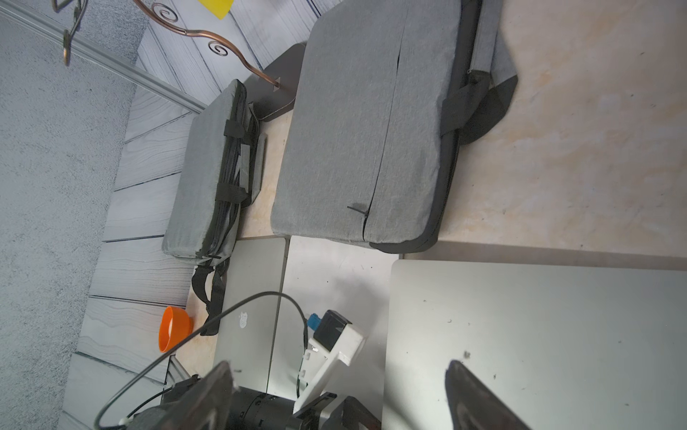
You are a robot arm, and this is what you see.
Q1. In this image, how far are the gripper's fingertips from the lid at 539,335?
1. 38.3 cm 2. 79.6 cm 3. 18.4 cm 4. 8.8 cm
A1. 3

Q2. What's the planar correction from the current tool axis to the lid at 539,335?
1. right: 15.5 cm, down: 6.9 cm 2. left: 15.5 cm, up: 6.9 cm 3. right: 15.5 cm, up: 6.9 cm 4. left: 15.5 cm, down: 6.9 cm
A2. 1

